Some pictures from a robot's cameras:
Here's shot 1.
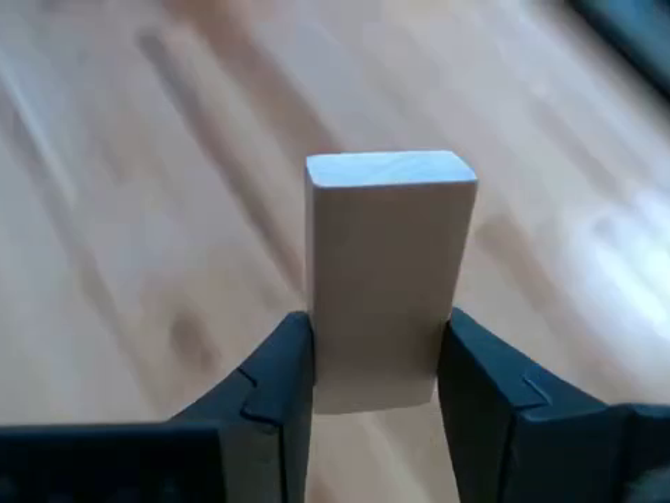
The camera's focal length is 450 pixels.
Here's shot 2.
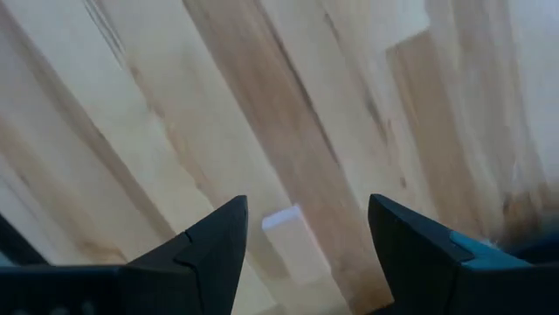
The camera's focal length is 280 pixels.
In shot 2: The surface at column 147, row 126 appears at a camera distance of 18.5 cm.
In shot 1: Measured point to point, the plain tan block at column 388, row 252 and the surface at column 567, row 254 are 28.6 cm apart.
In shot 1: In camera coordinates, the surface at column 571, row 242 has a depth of 33.1 cm.
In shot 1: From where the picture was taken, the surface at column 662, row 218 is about 36.5 cm away.
